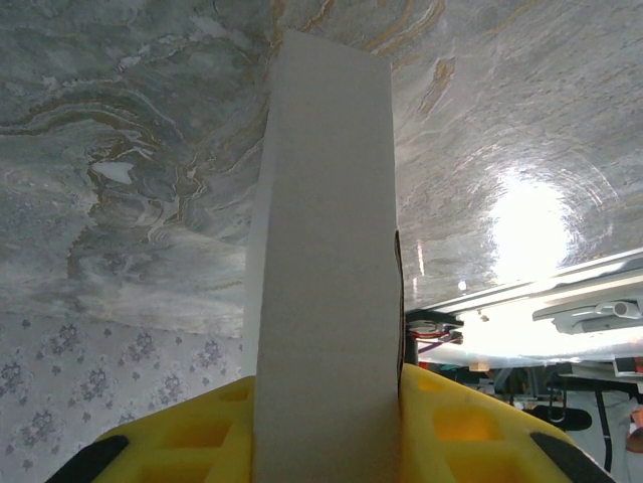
> More than 300 mm between the camera and the spot at pixel (592, 132)? Yes or no?
no
> How far away from the viewer does the spot at pixel (528, 39) sit? Answer in a sentence.
The spot at pixel (528, 39) sits 108 mm from the camera.
> Is the box at (327, 253) out past 130 mm from the camera? Yes or no?
no
> Could you tell me how far apart the spot at pixel (468, 163) and the spot at pixel (204, 321) really are? Answer in a sentence.
As the crow flies, the spot at pixel (468, 163) to the spot at pixel (204, 321) is 487 mm.
> the depth at the spot at pixel (468, 163)? Answer in a sentence.
The distance from the camera to the spot at pixel (468, 163) is 166 mm.
> Find the distance between the spot at pixel (569, 344) and the camera. Answer in a sentence.
The spot at pixel (569, 344) is at a depth of 592 mm.
